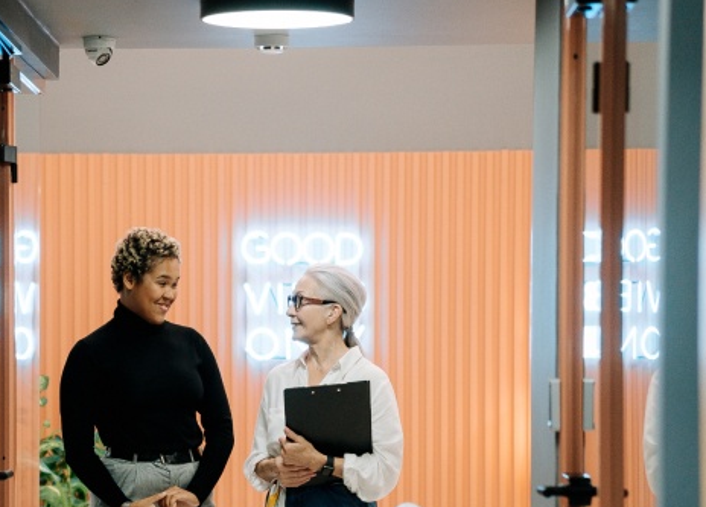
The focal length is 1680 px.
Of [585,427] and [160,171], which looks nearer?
[585,427]

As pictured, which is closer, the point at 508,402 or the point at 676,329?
the point at 676,329

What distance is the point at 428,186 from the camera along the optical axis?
851cm

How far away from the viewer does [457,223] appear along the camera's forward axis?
8509 millimetres

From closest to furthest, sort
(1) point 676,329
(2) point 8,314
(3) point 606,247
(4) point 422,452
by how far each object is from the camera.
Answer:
(1) point 676,329, (3) point 606,247, (2) point 8,314, (4) point 422,452

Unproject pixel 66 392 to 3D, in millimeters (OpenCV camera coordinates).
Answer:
(-871, 418, 5053)

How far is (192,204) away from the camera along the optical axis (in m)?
8.47

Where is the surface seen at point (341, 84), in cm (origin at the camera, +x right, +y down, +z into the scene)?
(-6, -89, 900)

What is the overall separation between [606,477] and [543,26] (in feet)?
4.85

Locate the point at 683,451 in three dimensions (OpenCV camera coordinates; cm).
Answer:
(51, 30, 261)

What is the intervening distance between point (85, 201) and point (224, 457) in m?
3.61

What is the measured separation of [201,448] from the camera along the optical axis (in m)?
5.58

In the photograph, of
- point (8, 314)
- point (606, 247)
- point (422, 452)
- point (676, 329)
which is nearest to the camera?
point (676, 329)

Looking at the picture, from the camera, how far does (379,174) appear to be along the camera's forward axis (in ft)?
27.9

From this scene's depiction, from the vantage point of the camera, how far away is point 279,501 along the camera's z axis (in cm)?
499

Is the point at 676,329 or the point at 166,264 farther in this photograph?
the point at 166,264

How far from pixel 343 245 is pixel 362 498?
365 centimetres

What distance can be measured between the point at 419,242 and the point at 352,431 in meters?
3.63

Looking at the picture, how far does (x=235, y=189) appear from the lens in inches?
334

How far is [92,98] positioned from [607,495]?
595 centimetres

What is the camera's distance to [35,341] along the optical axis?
17.9ft

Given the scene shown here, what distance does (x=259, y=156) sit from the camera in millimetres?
8471

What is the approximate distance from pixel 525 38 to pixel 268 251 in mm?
2819
